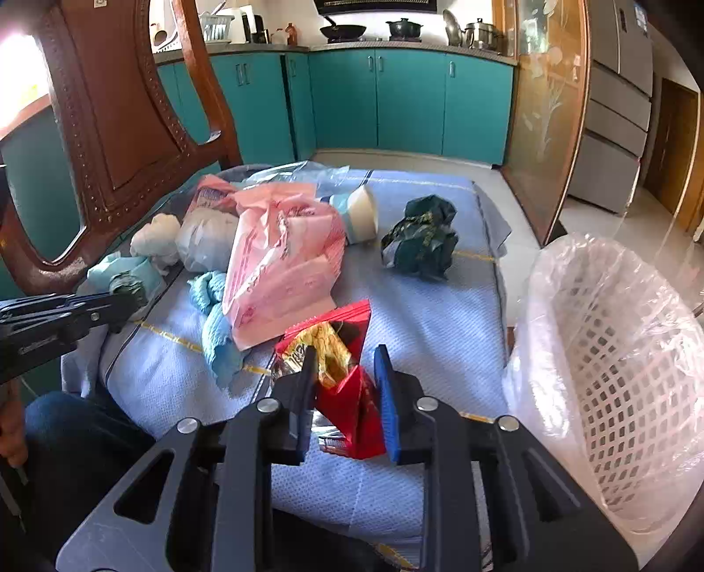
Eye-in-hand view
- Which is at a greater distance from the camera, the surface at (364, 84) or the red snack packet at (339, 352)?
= surface at (364, 84)
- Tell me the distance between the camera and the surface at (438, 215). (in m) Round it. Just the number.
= 0.21
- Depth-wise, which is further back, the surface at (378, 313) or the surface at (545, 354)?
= surface at (378, 313)
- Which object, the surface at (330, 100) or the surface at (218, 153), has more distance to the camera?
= surface at (330, 100)
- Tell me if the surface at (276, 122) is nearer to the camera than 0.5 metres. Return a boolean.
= False
